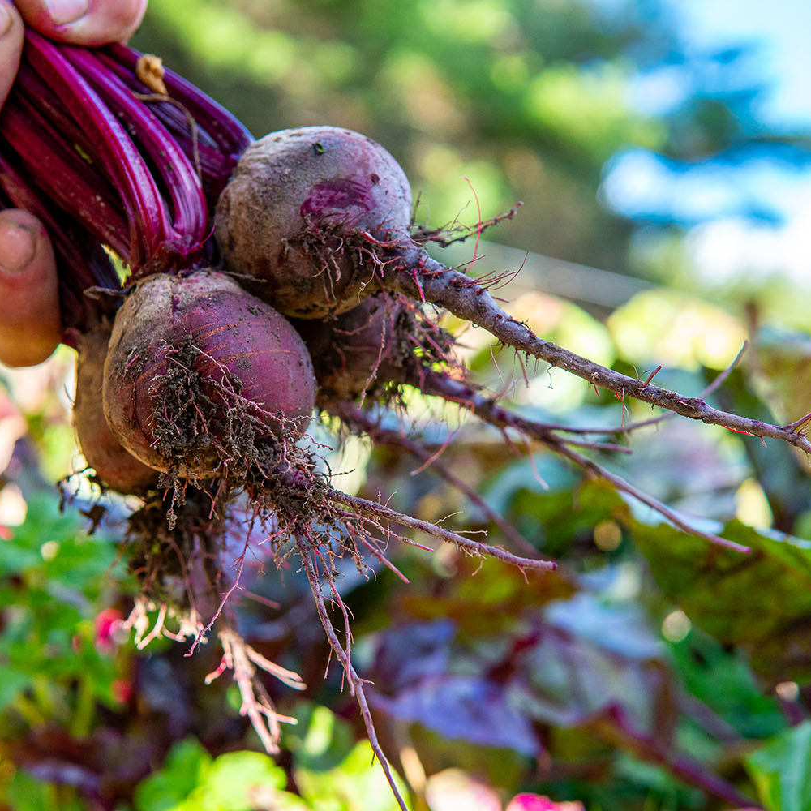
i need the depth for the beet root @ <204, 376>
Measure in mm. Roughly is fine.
Around 237 mm

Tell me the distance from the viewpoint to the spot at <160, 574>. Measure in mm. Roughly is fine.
Around 284 mm

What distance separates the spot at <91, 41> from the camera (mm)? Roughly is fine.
Around 280 mm

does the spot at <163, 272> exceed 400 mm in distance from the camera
Nope

